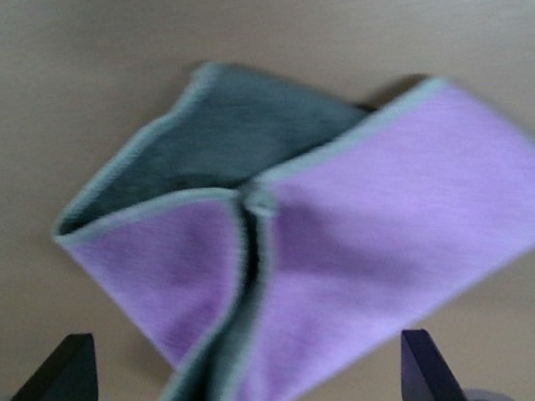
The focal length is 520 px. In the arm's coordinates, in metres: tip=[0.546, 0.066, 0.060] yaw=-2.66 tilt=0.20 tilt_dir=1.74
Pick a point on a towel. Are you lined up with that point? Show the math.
Towel: at (276, 227)
Where the gripper would land: (262, 270)
Offset right in the image ≈ 0.006 m
Offset up in the image ≈ 0.015 m
Image right, in the arm's axes = (cos(yaw), sin(yaw)) = (cos(-2.66), sin(-2.66)) = (-0.886, -0.463)
Image up, in the arm's axes = (-sin(yaw), cos(yaw)) = (0.463, -0.886)
Move = offset right · image right + offset up · image up = 0.006 · (-0.886, -0.463) + 0.015 · (0.463, -0.886) = (0.002, -0.016) m
Goal = tip + move = (0.546, 0.066) + (0.002, -0.016) = (0.548, 0.050) m
Length of the move = √(0.002² + (-0.016)²) = 0.016 m
Lined up (within 0.02 m)? 0.016 < 0.02, so yes
